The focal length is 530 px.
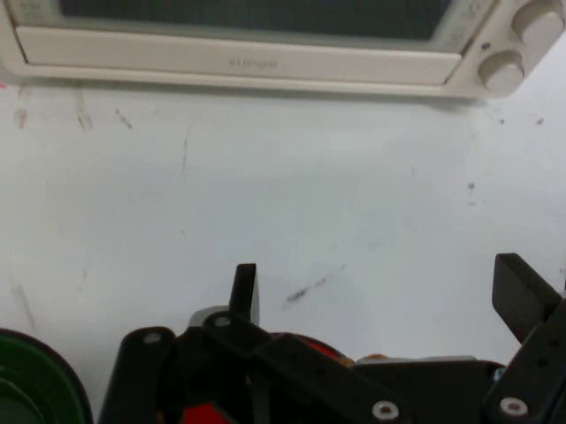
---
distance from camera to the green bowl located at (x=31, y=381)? approx. 36.8 cm
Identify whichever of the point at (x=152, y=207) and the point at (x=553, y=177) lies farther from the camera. the point at (x=553, y=177)
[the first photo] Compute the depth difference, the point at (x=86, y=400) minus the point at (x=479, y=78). approx. -19.6 cm
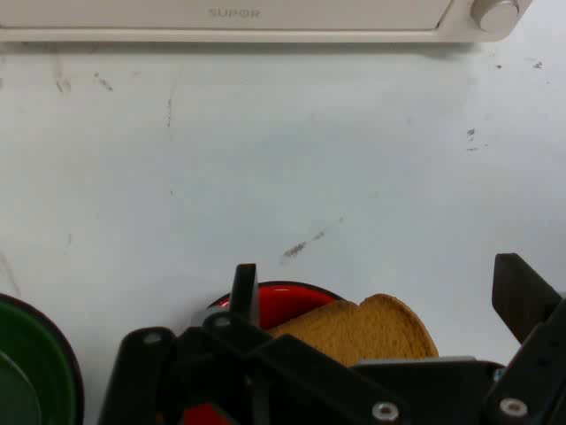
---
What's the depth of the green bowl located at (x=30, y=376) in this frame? approx. 35.2 cm
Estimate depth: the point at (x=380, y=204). approx. 48.6 cm
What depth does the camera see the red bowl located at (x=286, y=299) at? approx. 37.4 cm
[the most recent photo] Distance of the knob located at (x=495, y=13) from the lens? approx. 50.7 cm
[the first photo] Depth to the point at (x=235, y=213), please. approx. 50.1 cm
